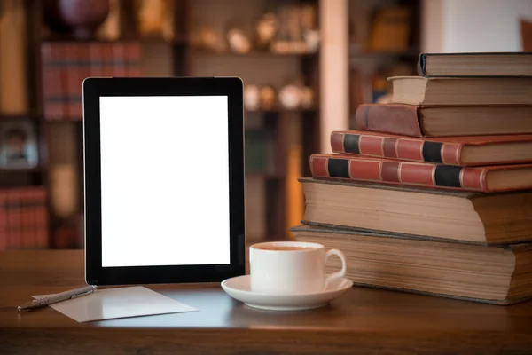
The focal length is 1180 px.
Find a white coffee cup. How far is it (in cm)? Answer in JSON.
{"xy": [291, 267], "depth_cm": 128.7}
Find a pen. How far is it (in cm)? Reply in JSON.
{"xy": [58, 297], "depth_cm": 133.7}
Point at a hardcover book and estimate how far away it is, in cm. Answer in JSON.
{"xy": [422, 174], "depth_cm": 133.8}
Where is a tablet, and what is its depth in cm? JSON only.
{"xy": [163, 179], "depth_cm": 142.5}
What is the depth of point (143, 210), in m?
1.43
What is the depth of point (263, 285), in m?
1.30
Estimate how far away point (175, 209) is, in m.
1.43
